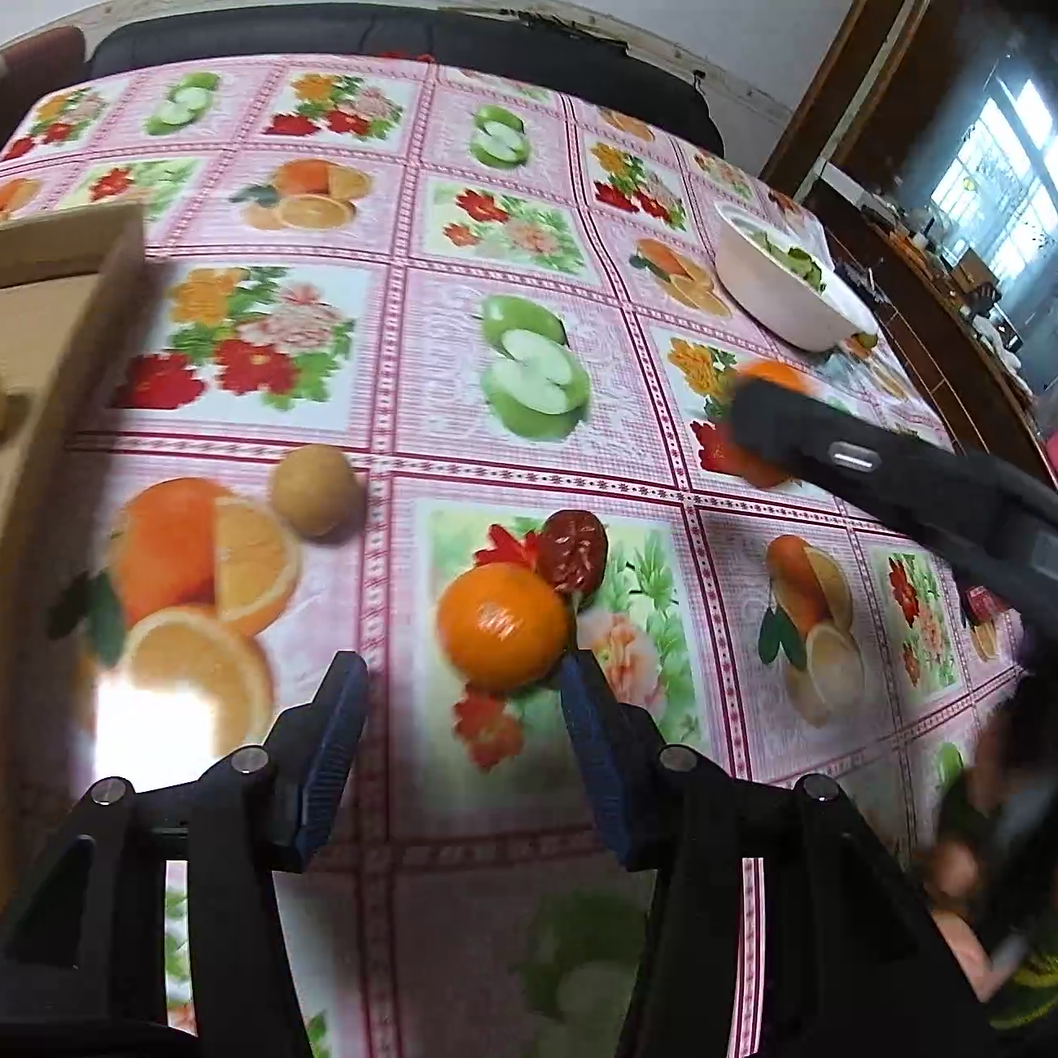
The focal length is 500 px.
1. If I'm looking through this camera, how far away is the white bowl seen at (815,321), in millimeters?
The camera is 249 mm from the white bowl seen at (815,321).
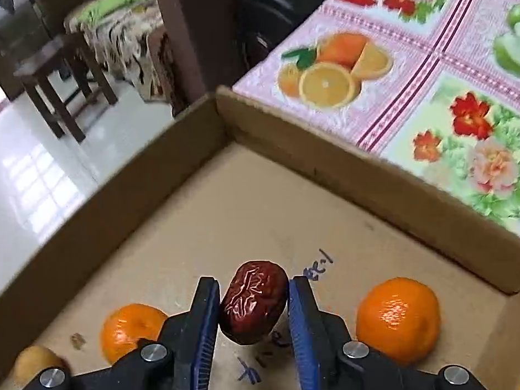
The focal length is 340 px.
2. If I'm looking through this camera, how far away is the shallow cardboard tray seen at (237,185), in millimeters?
The camera is 199 mm from the shallow cardboard tray seen at (237,185).
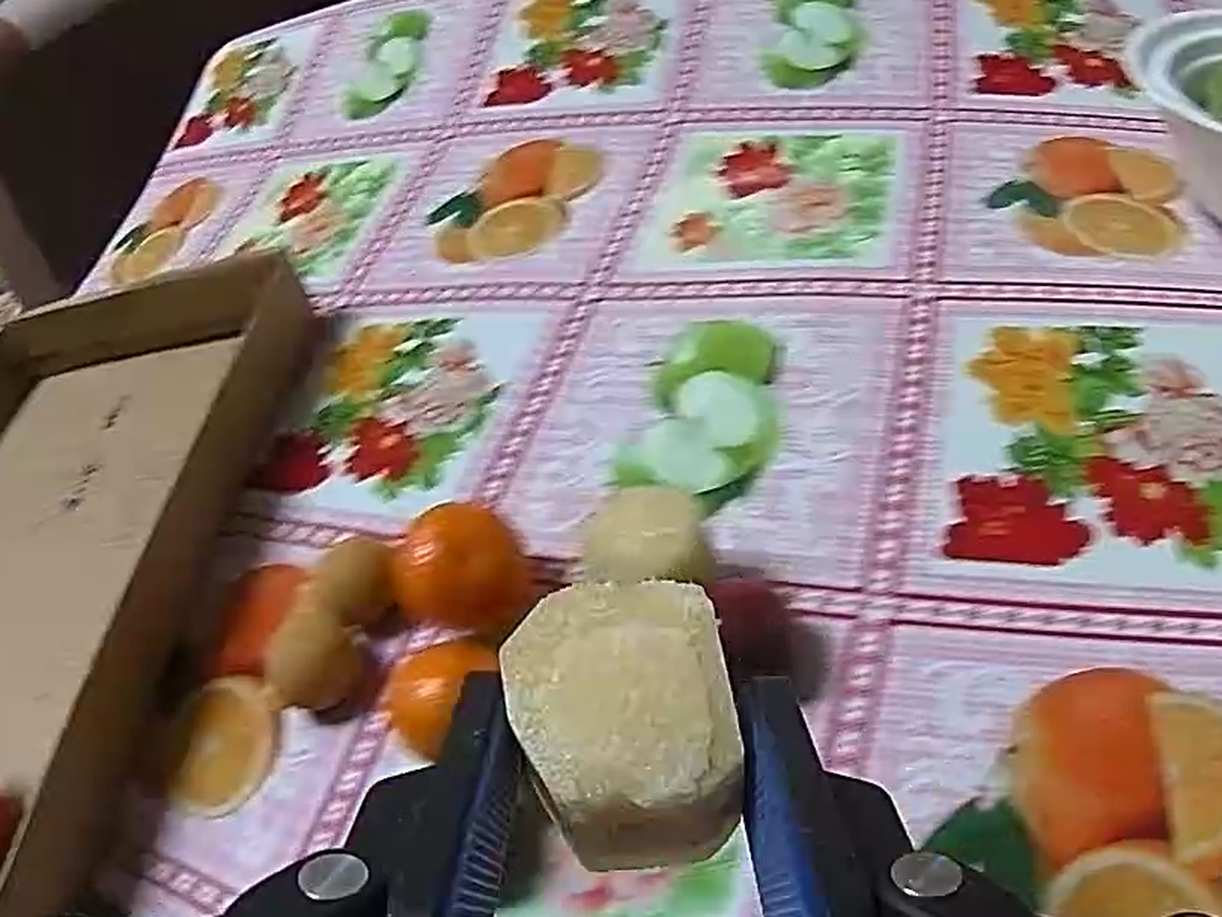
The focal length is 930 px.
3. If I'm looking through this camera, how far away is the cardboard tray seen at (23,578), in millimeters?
The camera is 319 mm from the cardboard tray seen at (23,578).
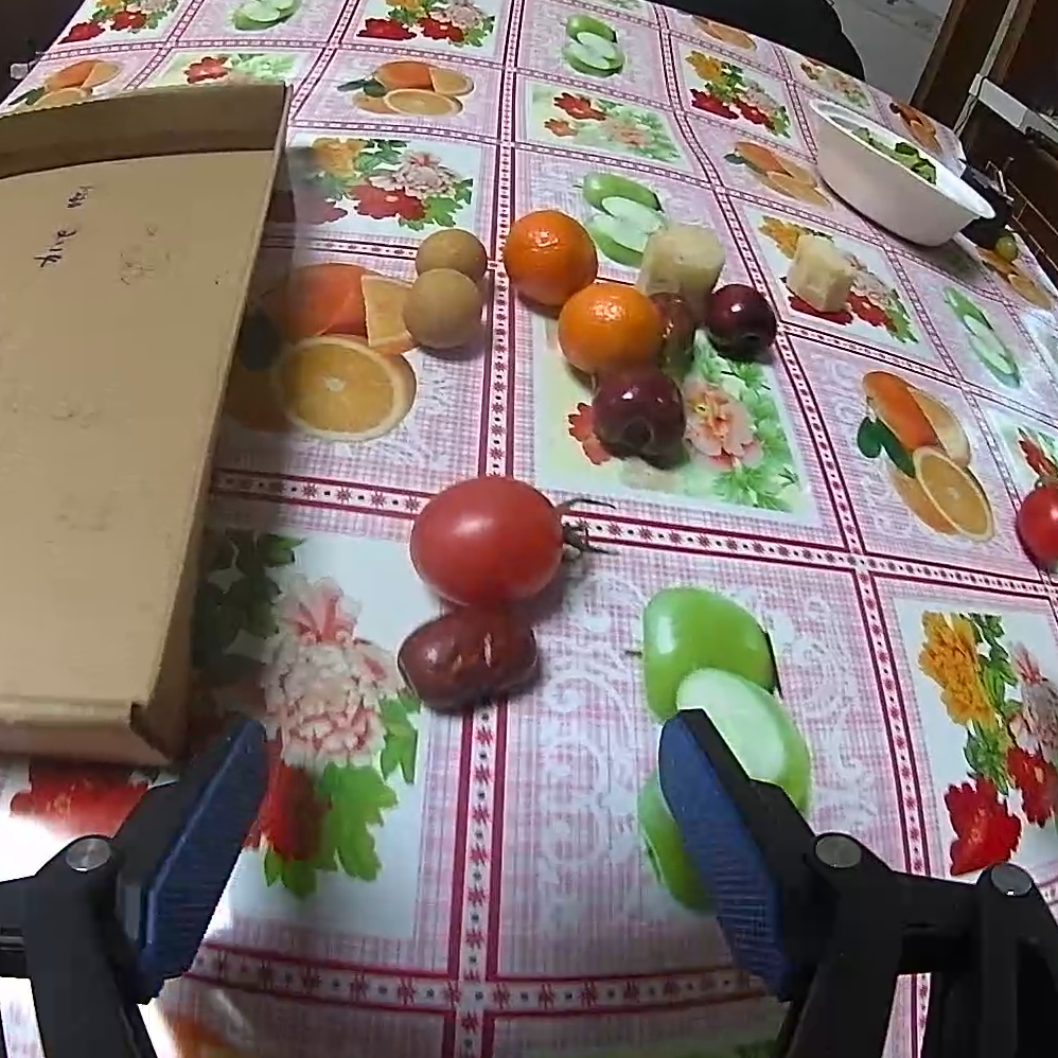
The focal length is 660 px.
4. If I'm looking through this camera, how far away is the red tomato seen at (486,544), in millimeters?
The camera is 144 mm from the red tomato seen at (486,544).
